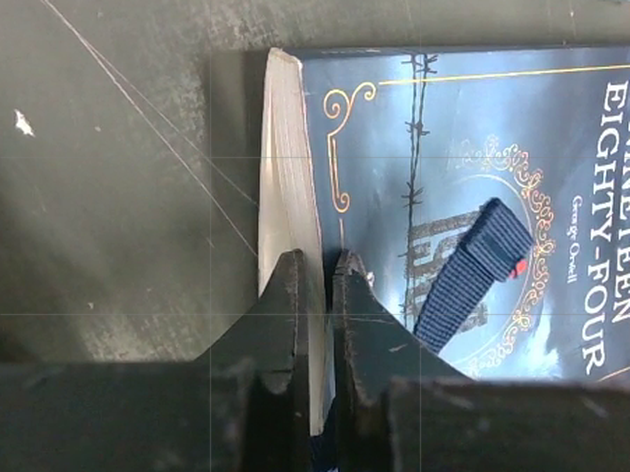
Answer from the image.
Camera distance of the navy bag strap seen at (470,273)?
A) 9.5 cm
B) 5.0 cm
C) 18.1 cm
C
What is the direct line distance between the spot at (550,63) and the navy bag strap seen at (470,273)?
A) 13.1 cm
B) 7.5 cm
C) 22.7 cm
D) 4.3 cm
B
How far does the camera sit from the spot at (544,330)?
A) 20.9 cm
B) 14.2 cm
A
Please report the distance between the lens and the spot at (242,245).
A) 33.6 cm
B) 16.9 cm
B
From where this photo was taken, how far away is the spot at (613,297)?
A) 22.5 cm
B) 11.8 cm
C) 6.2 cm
A
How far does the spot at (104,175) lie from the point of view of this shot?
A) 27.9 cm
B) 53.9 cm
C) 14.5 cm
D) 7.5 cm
C
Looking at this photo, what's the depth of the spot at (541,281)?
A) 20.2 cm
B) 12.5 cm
A
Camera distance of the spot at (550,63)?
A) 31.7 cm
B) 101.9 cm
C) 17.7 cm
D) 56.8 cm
C
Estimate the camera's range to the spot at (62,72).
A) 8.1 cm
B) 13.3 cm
B
